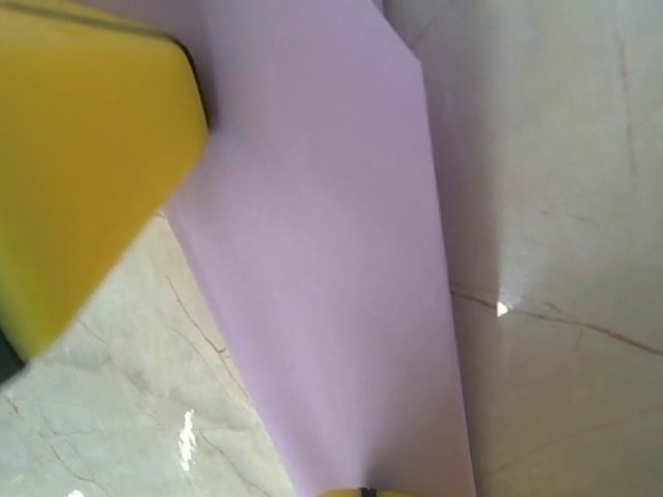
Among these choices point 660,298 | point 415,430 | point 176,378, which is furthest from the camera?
point 176,378

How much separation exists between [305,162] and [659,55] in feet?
0.14

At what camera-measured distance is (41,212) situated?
0.210ft

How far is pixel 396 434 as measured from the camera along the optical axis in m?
0.08

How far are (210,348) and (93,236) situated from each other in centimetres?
4.2

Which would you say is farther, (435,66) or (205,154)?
(205,154)

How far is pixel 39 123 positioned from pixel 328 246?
3.5 cm

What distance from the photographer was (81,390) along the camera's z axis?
0.15 metres

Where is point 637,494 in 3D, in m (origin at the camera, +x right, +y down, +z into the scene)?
(0.034, 0.027, 0.063)

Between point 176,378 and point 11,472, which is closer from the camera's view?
point 176,378

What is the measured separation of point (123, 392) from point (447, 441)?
83 mm

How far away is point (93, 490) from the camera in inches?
6.36

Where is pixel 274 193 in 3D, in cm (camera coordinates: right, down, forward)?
(-0.8, -0.7, 8.3)

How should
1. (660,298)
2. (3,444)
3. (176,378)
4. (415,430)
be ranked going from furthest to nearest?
(3,444) > (176,378) > (415,430) > (660,298)

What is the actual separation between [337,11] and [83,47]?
1.08 inches

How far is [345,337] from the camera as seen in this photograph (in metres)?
0.08

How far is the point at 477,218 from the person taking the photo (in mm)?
67

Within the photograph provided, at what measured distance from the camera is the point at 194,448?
0.12 metres

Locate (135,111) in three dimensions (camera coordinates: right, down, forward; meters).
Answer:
(-0.023, -0.016, 0.074)

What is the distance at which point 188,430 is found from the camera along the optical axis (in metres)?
0.12

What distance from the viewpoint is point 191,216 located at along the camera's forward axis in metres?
0.10

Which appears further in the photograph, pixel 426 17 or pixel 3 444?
pixel 3 444
